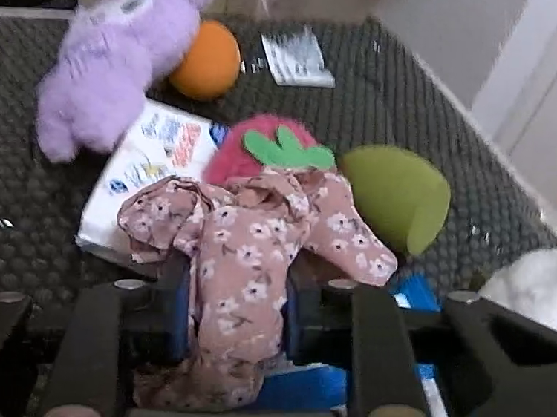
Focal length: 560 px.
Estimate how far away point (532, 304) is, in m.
0.163
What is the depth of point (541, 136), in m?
0.841
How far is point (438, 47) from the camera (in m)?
0.805
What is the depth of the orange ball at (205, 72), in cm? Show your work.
Real size ≈ 4.0 cm
Opposite edges: (190, 98), (230, 32)
Size in pixels = √((230 - 190)² + (98 - 32)²) = 77 px
Depth = focal length · real size / size in pixels = 560 · 4.0 / 77 = 29.1 cm
